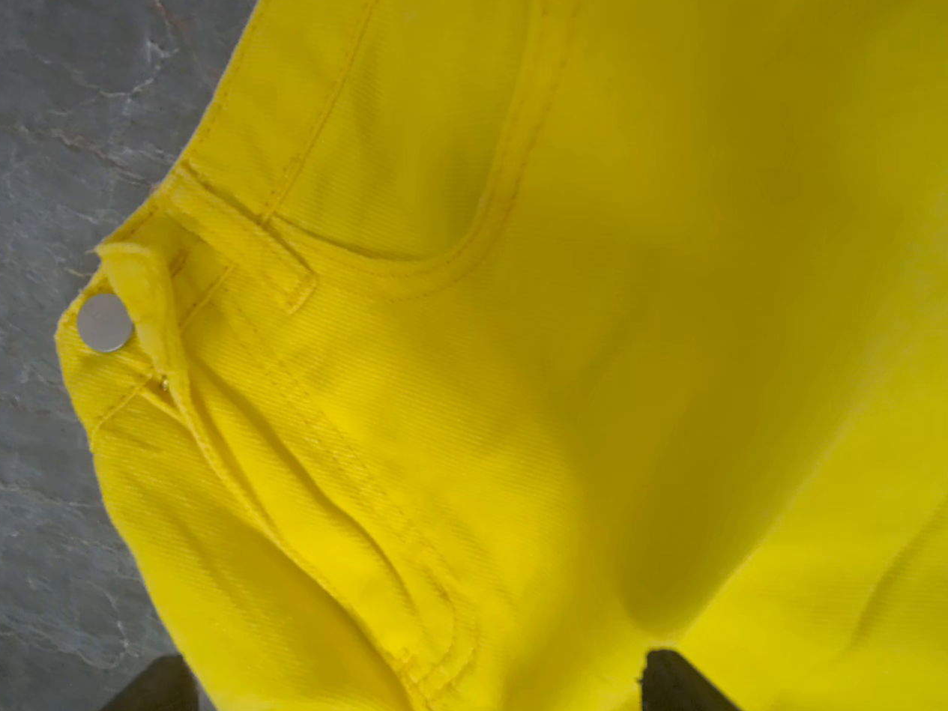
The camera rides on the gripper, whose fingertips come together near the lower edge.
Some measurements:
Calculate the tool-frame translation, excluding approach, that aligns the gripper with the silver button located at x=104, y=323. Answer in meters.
Left 0.088 meters, then up 0.040 meters.

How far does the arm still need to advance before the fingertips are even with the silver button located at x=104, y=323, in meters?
0.081 meters.

